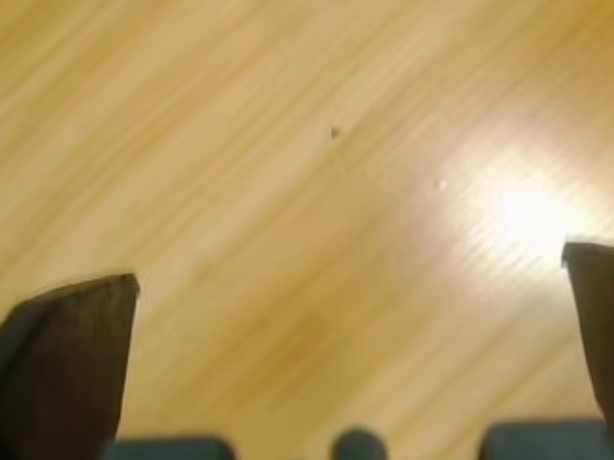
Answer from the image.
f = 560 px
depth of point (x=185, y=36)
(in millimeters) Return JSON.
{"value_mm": 222}
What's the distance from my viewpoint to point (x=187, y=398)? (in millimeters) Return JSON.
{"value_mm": 206}
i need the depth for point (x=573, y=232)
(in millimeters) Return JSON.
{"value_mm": 215}
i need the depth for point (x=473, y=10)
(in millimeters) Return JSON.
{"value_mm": 225}
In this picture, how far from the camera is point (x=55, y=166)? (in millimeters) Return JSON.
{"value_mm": 215}
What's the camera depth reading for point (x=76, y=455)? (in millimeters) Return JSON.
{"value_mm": 91}
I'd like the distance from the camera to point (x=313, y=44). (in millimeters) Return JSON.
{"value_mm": 222}
